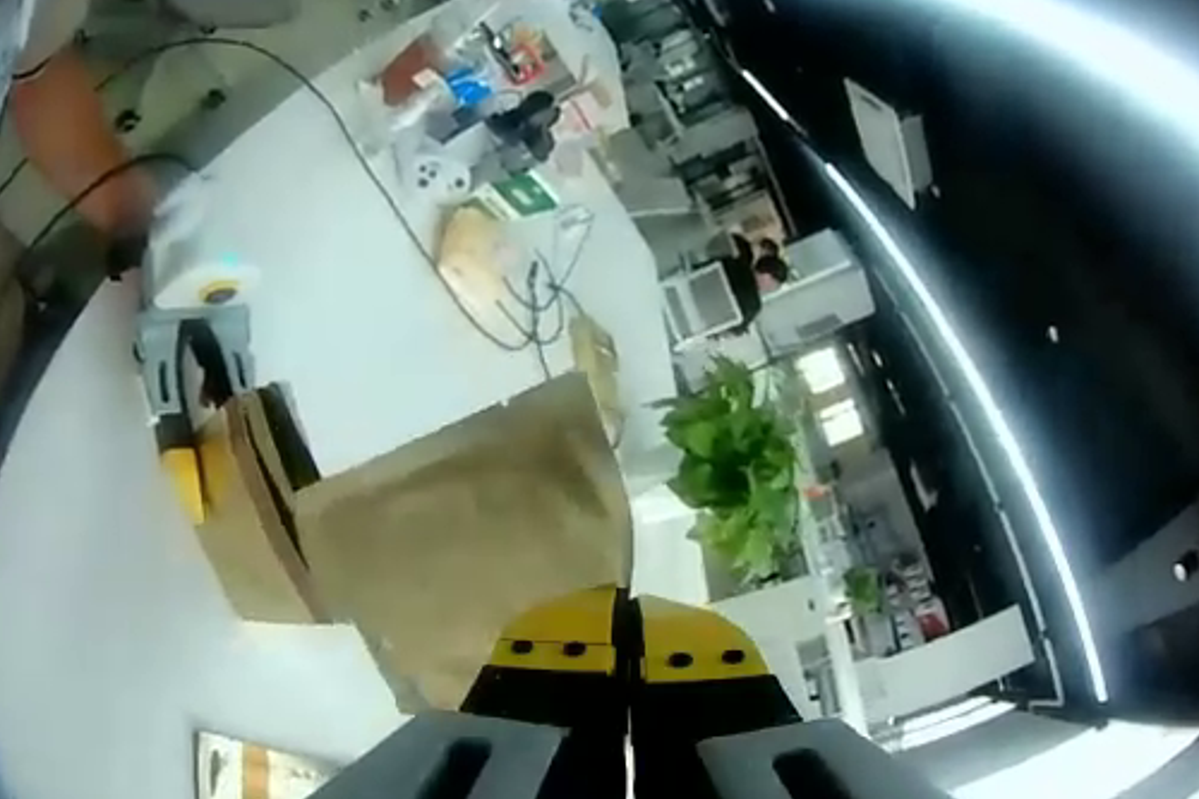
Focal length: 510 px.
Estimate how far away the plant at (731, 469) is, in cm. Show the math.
True span ≈ 20.1 cm
Endpoints: (676, 474), (795, 464)
Apparent span = √((795 - 676)² + (474 - 464)²) = 119 px
Distance = focal length · true span / apparent span = 510 · 20.1 / 119 = 86.1 cm
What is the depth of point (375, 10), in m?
1.931
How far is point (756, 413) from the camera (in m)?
0.834
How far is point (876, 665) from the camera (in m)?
4.039
